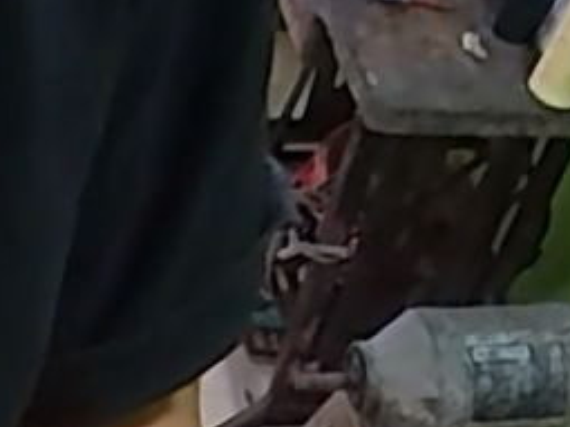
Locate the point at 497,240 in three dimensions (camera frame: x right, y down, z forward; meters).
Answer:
(0.236, 0.030, 1.560)

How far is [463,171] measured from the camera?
1595 mm

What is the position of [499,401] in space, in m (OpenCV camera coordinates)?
(0.188, 0.165, 1.229)

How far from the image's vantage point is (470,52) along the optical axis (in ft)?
3.973

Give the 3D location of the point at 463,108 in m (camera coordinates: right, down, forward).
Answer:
(0.149, -0.088, 1.168)

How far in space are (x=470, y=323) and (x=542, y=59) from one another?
24.3 cm

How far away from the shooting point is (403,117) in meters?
1.130

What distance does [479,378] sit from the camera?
4.026ft

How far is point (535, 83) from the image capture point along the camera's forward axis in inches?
46.79

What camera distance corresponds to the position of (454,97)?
3.861ft

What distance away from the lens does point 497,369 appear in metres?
1.250

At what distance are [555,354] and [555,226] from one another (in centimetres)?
43.2

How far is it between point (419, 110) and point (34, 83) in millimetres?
913

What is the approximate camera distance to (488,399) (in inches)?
48.34

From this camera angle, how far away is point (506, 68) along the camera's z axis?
3.961ft

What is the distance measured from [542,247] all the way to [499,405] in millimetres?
485
